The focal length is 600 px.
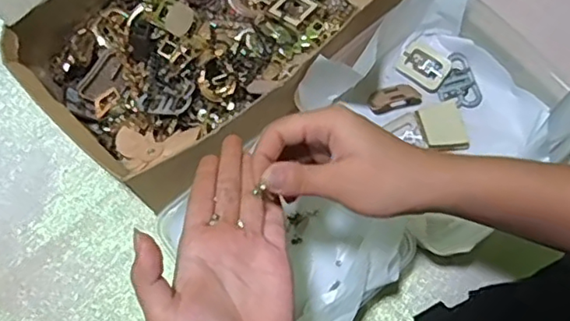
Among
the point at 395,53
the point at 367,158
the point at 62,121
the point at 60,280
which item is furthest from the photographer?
the point at 395,53

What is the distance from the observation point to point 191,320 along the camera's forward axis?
12.58 inches

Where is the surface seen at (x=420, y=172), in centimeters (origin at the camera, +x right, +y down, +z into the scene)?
(7.9, 0.7, 34.8)

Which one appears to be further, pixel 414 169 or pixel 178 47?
pixel 178 47

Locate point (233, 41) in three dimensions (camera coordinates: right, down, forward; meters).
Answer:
(-0.048, -0.111, 0.559)

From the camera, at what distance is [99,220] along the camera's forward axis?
563 mm

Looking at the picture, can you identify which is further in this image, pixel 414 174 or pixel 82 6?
pixel 82 6

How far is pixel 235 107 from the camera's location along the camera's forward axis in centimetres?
55.8

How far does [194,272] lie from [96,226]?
0.821ft

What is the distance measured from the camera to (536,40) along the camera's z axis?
1.990ft

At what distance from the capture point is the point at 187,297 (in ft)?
1.080

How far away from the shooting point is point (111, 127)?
0.577 meters

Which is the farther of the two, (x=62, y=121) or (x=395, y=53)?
(x=395, y=53)

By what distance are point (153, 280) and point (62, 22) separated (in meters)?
0.349

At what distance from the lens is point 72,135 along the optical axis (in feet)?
1.560

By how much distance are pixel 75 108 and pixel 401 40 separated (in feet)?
1.076

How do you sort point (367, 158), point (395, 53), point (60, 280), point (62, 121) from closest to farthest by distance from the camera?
1. point (367, 158)
2. point (62, 121)
3. point (60, 280)
4. point (395, 53)

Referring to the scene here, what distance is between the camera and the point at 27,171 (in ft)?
1.902

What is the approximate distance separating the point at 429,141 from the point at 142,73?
0.917 ft

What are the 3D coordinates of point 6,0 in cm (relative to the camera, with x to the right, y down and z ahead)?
(-23.5, -13.5, 50.3)

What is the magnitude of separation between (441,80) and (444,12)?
66 mm

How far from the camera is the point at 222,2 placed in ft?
1.941

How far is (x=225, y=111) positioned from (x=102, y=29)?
13.9 cm
